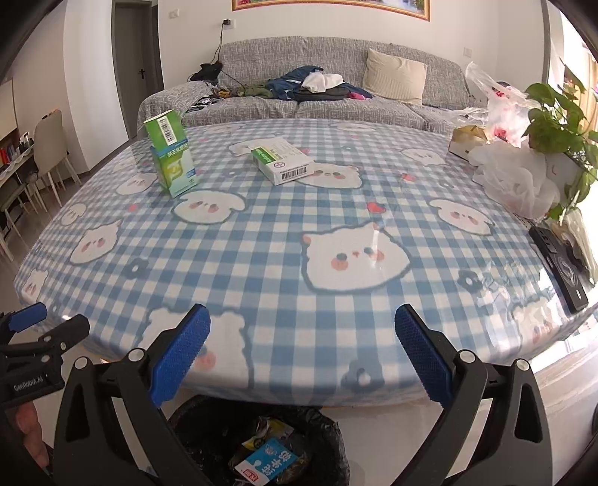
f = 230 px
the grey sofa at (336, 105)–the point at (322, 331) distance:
107 centimeters
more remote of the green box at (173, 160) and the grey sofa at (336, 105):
the grey sofa
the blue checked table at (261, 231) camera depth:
23 centimeters
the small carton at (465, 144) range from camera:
40 centimeters
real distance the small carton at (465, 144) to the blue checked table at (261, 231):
49 centimeters
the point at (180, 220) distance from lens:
25 centimeters
